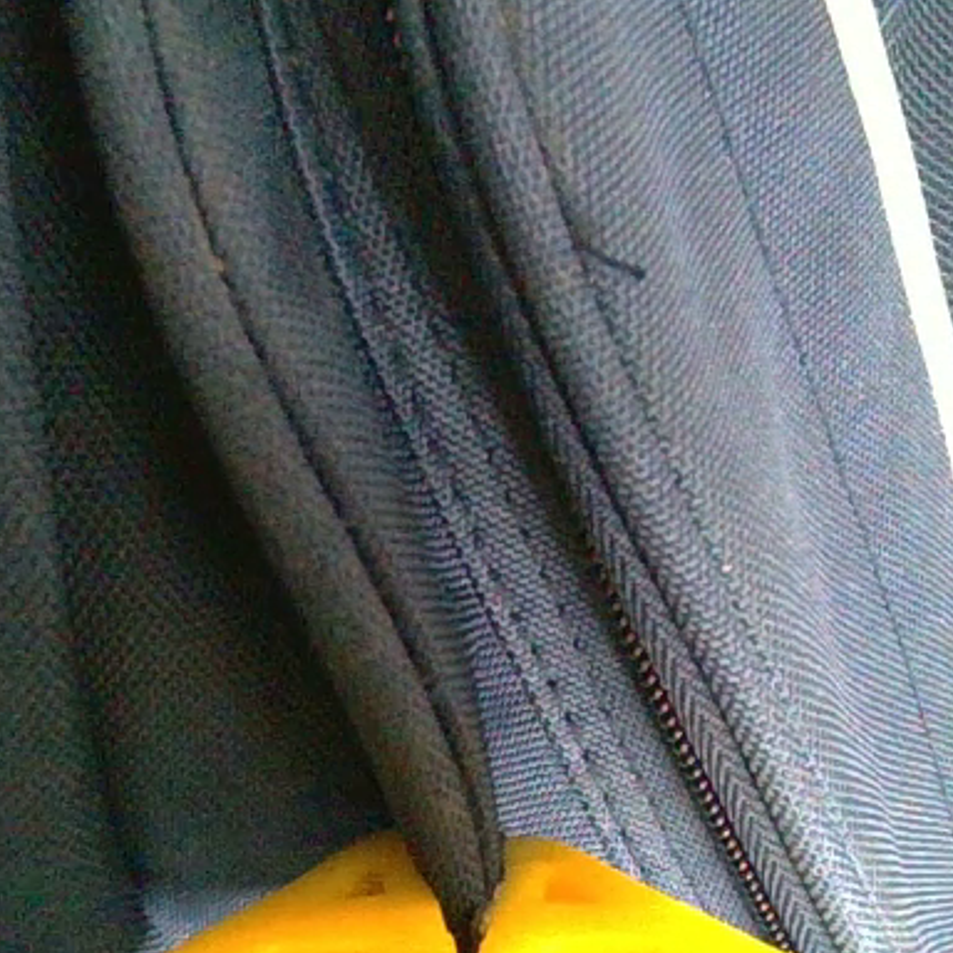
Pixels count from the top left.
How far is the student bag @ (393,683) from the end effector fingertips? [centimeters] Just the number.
2.7
